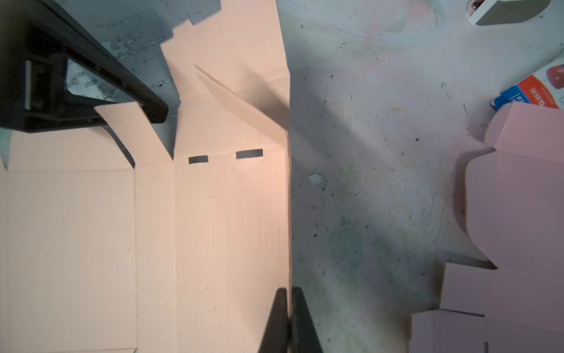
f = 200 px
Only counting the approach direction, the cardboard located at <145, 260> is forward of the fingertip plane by 0.050 m.
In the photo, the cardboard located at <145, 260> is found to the left of the gripper.
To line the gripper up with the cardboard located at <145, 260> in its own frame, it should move 0.106 m left and 0.029 m down.
